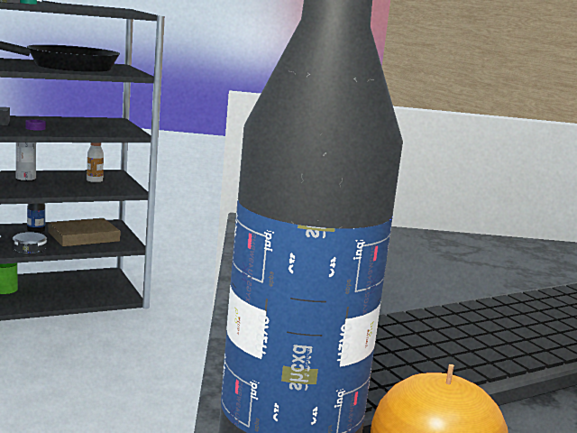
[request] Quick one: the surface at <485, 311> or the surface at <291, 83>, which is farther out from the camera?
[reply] the surface at <485, 311>
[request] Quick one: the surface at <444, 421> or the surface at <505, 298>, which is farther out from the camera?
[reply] the surface at <505, 298>
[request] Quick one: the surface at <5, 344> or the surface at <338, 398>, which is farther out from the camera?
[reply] the surface at <5, 344>
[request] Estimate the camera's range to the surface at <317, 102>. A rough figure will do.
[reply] 34 centimetres
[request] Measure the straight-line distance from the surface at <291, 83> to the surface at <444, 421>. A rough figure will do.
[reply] 18 centimetres
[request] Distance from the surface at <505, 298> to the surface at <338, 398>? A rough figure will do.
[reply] 33 centimetres
